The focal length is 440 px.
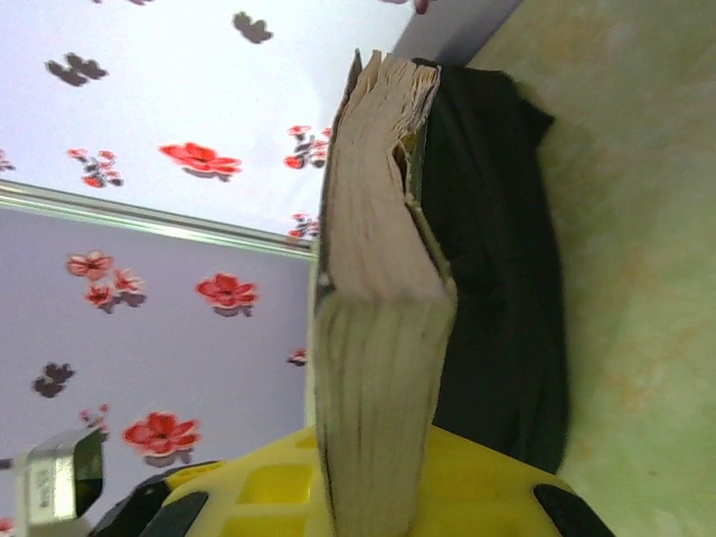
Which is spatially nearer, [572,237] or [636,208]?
[636,208]

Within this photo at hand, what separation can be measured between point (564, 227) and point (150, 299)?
0.711 m

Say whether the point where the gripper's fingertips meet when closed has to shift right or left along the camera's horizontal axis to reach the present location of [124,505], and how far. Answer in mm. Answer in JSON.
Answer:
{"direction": "left", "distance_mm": 162}

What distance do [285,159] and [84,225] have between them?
406 mm

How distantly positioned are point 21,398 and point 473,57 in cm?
79.5

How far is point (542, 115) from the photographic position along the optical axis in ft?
1.152

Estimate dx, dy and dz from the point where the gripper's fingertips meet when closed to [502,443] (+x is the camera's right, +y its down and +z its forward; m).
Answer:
(0.090, 0.077, 0.188)

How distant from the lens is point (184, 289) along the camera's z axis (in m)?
0.817

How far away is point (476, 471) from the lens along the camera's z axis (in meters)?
0.069

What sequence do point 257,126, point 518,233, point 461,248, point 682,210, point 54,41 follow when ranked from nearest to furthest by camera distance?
point 682,210
point 518,233
point 461,248
point 54,41
point 257,126

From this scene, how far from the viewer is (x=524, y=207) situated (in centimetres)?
31.4

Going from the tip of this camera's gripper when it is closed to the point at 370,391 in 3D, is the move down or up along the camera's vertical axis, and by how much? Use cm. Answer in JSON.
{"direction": "up", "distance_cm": 2.3}

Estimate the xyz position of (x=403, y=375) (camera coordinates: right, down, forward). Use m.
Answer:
(0.005, 0.012, 0.049)

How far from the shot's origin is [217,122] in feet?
1.965

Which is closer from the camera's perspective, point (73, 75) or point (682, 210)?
point (682, 210)

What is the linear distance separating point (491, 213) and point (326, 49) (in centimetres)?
30.8

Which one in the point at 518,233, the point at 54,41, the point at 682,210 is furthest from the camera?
the point at 54,41

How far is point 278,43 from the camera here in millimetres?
482

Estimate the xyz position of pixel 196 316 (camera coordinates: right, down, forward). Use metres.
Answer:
(-0.307, 0.087, 0.810)

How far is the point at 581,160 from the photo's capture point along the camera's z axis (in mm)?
317

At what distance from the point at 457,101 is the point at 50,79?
50.3 cm

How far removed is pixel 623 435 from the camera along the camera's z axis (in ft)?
0.845

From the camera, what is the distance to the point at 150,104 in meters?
0.567

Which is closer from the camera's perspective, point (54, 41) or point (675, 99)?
point (675, 99)

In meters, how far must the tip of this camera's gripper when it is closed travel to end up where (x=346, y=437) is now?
0.046

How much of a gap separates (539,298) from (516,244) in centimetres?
3.9

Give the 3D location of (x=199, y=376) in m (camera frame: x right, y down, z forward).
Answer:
(-0.289, 0.192, 0.776)
